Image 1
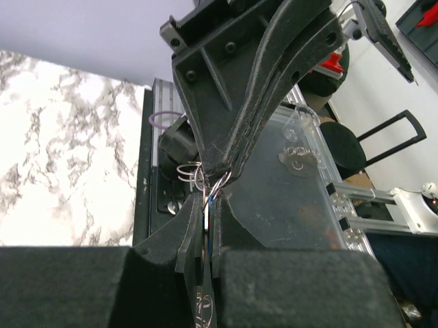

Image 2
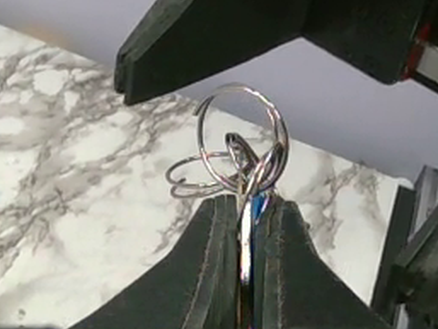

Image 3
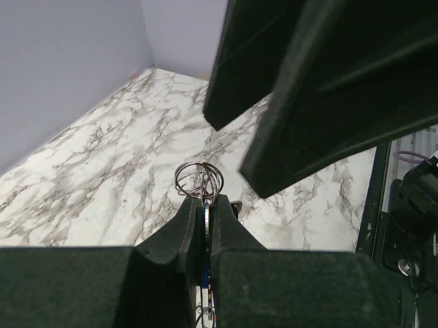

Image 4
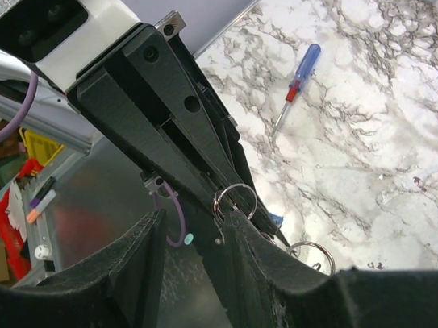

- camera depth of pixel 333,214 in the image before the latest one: 0.495 m.
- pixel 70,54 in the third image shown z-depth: 0.638 m.
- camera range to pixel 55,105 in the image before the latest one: 0.649 m.
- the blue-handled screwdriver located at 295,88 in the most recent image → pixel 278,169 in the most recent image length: 0.154 m.
